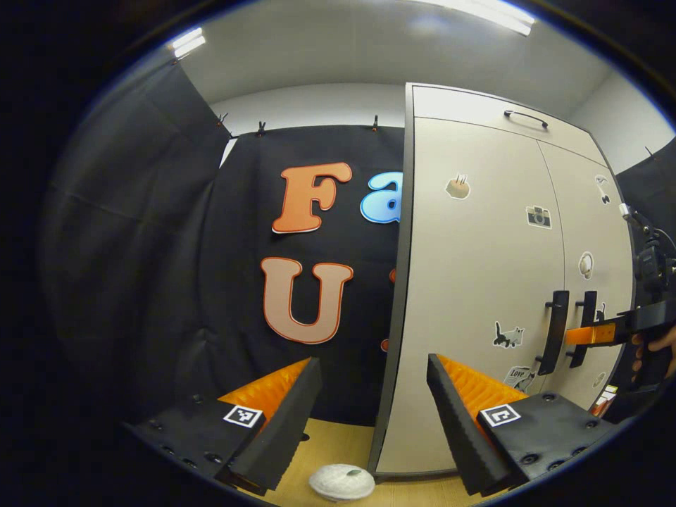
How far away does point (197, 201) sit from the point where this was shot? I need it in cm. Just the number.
68.2
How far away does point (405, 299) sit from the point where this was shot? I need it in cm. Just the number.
26.6
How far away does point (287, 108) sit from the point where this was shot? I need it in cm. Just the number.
124.7
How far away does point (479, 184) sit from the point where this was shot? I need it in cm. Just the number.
27.0
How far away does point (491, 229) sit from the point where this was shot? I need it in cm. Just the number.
25.4
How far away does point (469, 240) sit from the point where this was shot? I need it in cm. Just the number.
26.0
